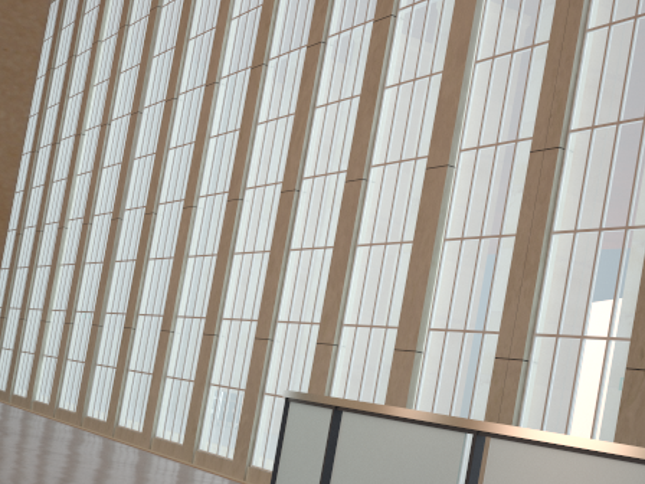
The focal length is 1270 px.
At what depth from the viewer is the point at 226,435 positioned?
30.5 m

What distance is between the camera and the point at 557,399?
19.5 meters

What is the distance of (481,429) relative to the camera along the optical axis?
1030cm

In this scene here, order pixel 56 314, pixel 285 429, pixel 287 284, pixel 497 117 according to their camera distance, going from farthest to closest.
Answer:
pixel 56 314
pixel 287 284
pixel 497 117
pixel 285 429

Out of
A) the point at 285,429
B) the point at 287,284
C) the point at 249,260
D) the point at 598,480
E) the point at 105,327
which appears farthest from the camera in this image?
the point at 105,327

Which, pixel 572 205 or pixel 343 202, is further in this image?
pixel 343 202

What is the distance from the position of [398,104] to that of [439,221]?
369 centimetres

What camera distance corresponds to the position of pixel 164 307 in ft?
117

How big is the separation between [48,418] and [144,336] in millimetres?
3783

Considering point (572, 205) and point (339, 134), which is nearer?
point (572, 205)

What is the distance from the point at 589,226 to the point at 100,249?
2598cm

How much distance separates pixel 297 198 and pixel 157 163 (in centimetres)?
1042

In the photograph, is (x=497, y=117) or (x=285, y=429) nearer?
(x=285, y=429)

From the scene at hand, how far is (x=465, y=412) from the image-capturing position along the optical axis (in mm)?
21681

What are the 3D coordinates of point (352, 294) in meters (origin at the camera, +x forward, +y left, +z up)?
(26.35, -0.61, -1.09)

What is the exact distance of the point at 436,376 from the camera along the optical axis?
22748 millimetres

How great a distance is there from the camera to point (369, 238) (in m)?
26.2

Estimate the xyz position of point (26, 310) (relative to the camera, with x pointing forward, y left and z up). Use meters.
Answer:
(49.82, 11.47, -2.68)

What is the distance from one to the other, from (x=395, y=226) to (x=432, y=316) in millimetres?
2674

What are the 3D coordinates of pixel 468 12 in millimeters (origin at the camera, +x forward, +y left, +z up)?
(24316, -2751, 4286)

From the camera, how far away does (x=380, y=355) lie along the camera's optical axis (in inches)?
973

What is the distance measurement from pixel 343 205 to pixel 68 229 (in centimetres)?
2213

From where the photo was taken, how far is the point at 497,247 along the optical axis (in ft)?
71.8
